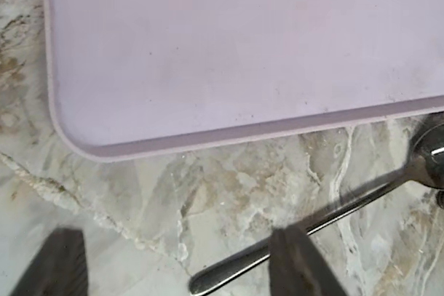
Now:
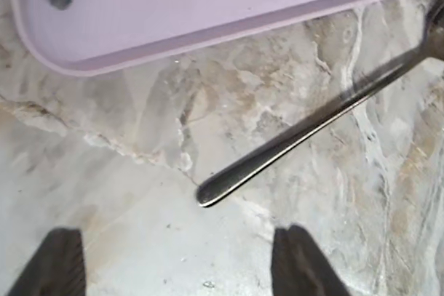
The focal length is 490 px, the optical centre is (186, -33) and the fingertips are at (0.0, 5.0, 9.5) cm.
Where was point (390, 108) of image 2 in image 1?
[372, 224]
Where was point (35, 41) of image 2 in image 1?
[62, 123]
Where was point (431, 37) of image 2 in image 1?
[414, 162]
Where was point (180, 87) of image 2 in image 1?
[184, 181]
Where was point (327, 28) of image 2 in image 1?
[320, 141]
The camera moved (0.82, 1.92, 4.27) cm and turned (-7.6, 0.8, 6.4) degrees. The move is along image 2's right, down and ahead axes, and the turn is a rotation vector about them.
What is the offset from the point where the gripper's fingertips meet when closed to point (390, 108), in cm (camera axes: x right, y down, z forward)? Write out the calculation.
In image 1: (372, 224)
Lens distortion: small, but non-square pixels can throw off triangulation
Estimated depth ≈ 27.3 cm
Right of the camera ≈ 11.4 cm
Down from the camera ≈ 7.4 cm
From the fingertips = (right, down, depth) − fingertips = (11.4, 7.4, 27.3) − (0.0, 5.0, 9.5) = (11.4, 2.4, 17.8) cm
Between the fingers? no
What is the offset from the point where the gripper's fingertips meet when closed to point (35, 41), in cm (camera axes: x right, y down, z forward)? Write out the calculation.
In image 1: (62, 123)
Lens distortion: small
Without the rotation = (62, 123) rotated by (7.6, -0.8, -6.4) degrees = (73, 67)
Shift in x = 73 − 35 = 38 px
Pixels from centre = 73 − 186 = -113 px
Depth = (focal length × move right − pixels from centre × move ahead) ÷ shift = (490 × 0.82 − (-113) × 4.27) ÷ 38 = (401.8 − (-482.51)) ÷ 38 = 884.31 ÷ 38 = 23.3 cm
Right of the camera ≈ -7.2 cm
Down from the camera ≈ 3.3 cm
From the fingertips = (right, down, depth) − fingertips = (-7.2, 3.3, 23.3) − (0.0, 5.0, 9.5) = (-7.2, -1.7, 13.8) cm
Between the fingers? no
